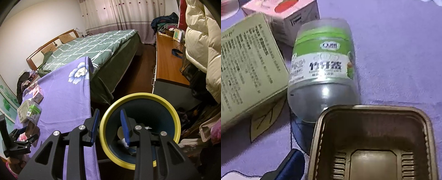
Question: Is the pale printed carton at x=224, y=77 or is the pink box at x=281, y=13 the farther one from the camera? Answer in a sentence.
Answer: The pink box is further.

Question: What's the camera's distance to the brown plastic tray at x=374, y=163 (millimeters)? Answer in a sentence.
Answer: That's 120 millimeters.

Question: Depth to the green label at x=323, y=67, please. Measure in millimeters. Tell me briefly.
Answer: About 117 millimeters.

